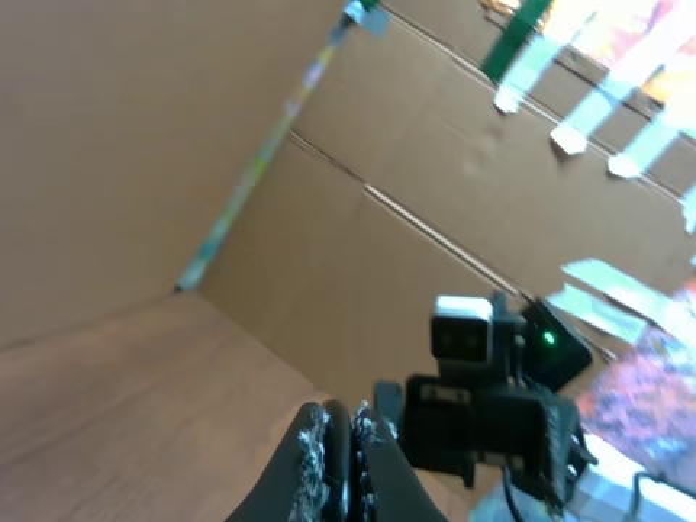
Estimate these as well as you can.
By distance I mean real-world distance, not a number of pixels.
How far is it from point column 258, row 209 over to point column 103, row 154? ~467 mm
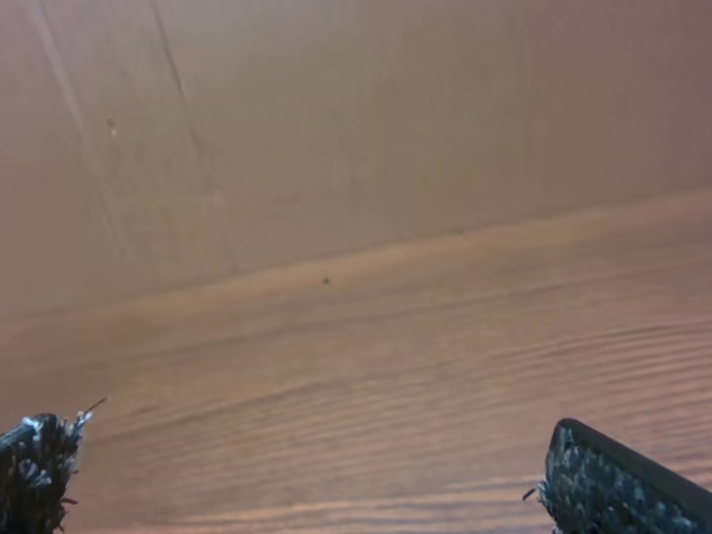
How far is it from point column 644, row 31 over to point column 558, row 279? ~294 mm
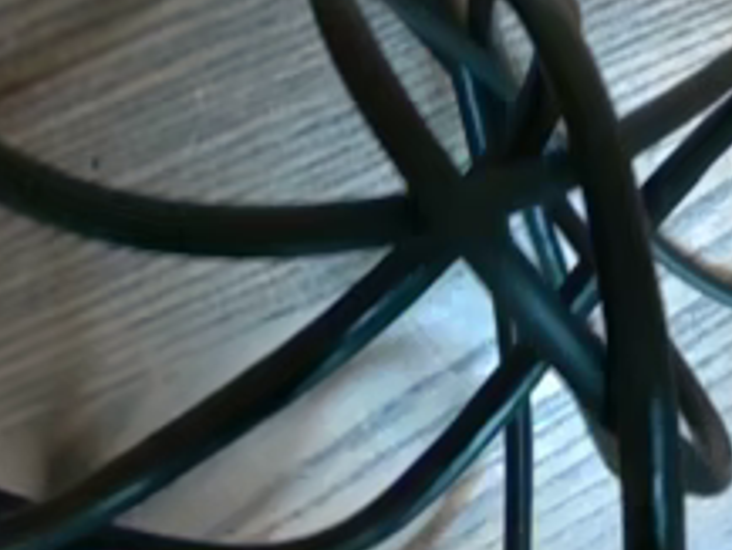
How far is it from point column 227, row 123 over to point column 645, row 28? ~73 mm
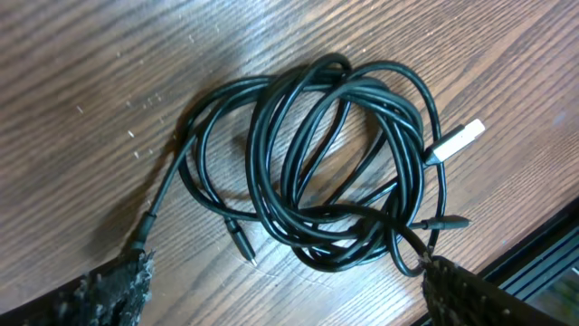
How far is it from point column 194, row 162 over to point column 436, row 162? ~131 mm
